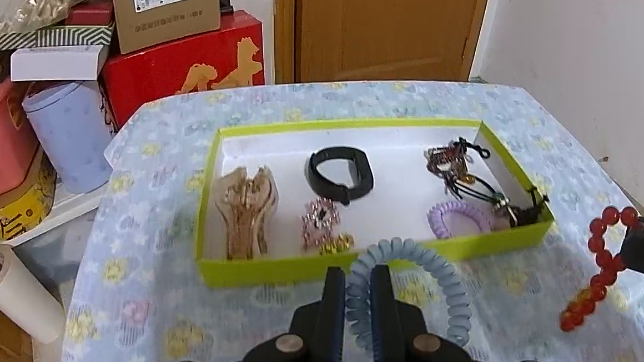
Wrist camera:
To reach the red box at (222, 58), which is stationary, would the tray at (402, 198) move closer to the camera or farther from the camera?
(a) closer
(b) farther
(b) farther
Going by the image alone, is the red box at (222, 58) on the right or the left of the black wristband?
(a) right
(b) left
(b) left
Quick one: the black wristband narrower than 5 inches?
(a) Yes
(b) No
(a) Yes
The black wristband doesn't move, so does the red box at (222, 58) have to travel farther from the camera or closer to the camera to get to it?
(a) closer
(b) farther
(a) closer
